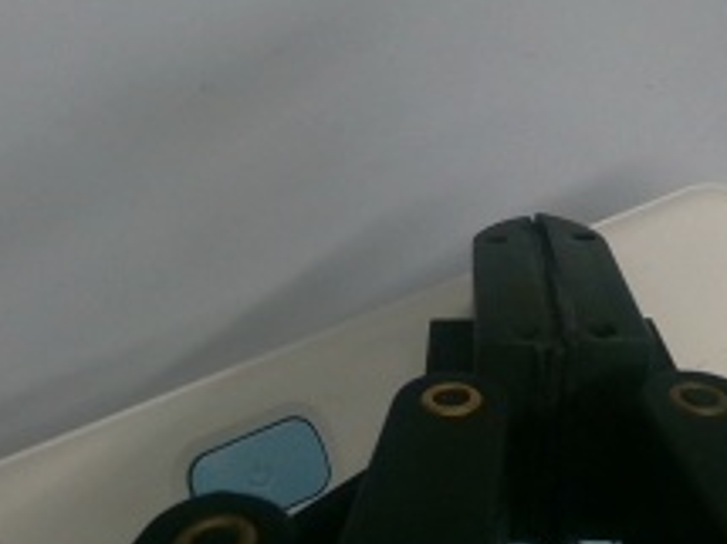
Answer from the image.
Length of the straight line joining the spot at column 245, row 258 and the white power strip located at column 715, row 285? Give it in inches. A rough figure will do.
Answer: 3 inches
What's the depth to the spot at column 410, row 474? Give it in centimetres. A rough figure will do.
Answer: 6 centimetres
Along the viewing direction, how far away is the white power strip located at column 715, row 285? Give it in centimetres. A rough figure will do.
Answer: 11 centimetres
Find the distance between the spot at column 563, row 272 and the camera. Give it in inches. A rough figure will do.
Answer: 3 inches
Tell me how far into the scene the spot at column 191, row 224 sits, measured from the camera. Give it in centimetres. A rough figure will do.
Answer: 15 centimetres
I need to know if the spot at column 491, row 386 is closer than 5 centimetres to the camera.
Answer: No
